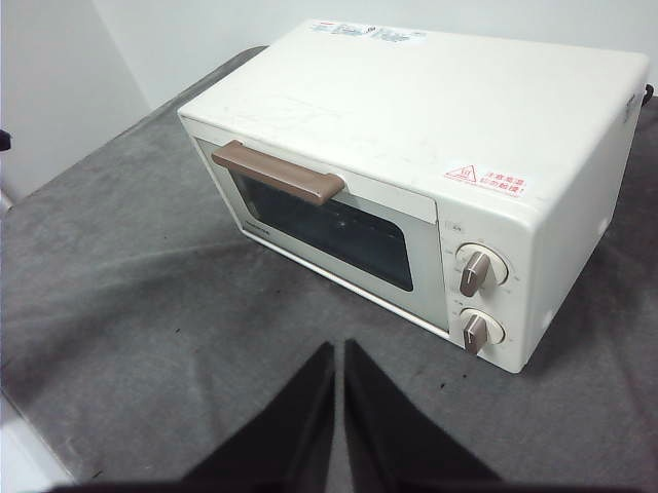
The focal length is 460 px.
- Distance between the oven seen at (432, 134) and pixel (137, 339) please
Round it.
- 16 inches
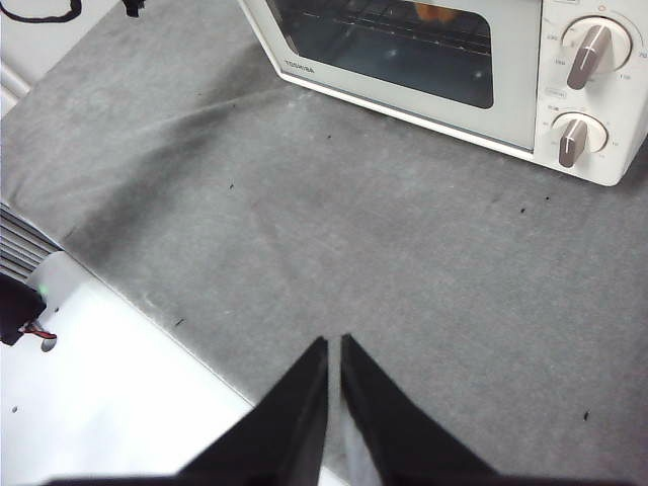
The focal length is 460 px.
- Distance between the oven seen at (507, 101) and pixel (122, 31) please
Round it.
- 27 inches
